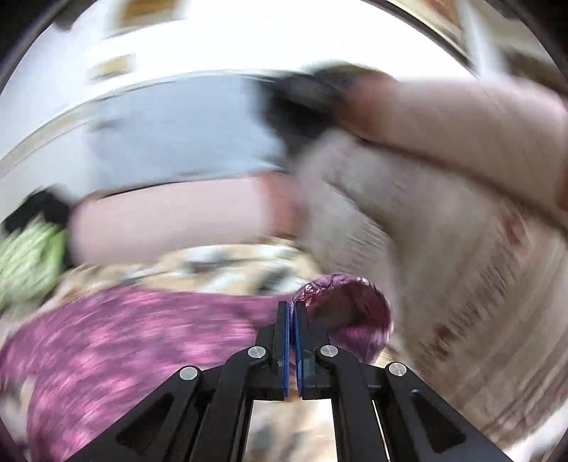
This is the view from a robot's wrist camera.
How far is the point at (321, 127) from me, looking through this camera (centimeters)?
62.2 cm.
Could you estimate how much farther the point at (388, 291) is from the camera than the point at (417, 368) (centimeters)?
9.5 cm.
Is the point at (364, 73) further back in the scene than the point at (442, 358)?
Yes.
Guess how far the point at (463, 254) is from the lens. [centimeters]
25.3 cm.
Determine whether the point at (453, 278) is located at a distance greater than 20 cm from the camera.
Yes.
